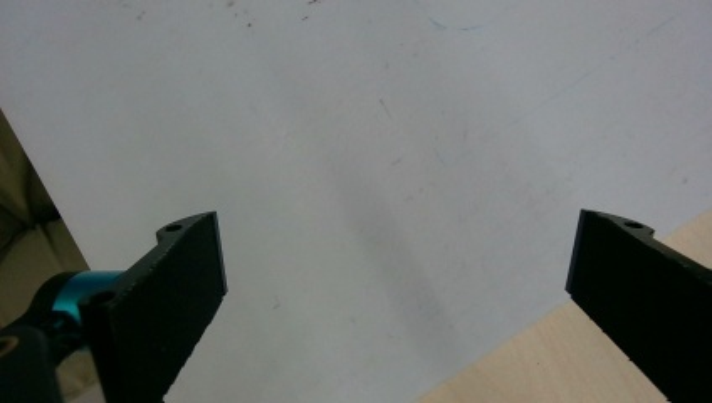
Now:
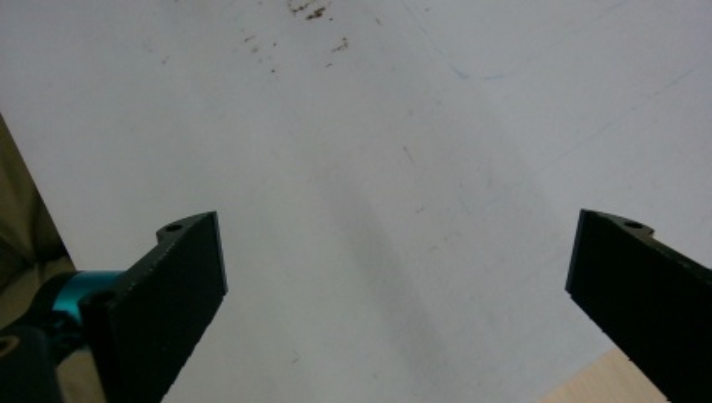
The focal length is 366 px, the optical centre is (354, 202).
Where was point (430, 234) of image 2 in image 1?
[406, 185]
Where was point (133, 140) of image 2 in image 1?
[113, 97]
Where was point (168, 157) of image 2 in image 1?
[148, 113]
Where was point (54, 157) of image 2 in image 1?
[36, 115]
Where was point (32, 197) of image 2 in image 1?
[22, 161]
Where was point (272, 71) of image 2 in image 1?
[249, 25]
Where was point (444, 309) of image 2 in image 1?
[419, 257]
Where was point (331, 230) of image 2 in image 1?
[309, 183]
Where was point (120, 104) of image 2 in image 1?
[97, 62]
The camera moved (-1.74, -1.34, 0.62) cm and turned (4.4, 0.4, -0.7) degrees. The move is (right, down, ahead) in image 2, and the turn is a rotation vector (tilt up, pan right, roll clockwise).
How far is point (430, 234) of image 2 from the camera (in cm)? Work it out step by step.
Same point in image 1: (406, 185)
Lens distortion: small
Corrected for the turn = (406, 185) rotated by (-4.4, -0.4, 0.7) degrees = (403, 214)
Disparity in x = 403 - 430 = -27 px
Pixels from centre = 403 - 354 = 49 px
Depth = (focal length · move right - pixels from centre · move ahead) / disparity = (366 · (-1.74) - 49 · 0.62) / (-27) = (-636.84 - 30.38) / (-27) = -667.22 / (-27) = 24.7 cm
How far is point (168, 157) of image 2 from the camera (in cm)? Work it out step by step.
Same point in image 1: (148, 113)
Lens distortion: small
Corrected for the turn = (148, 113) rotated by (-4.4, -0.4, 0.7) degrees = (149, 140)
Disparity in x = 149 - 168 = -19 px
Pixels from centre = 149 - 354 = -205 px
Depth = (focal length · move right - pixels from centre · move ahead) / disparity = (366 · (-1.74) - (-205) · 0.62) / (-19) = (-636.84 - (-127.1)) / (-19) = -509.74 / (-19) = 26.8 cm
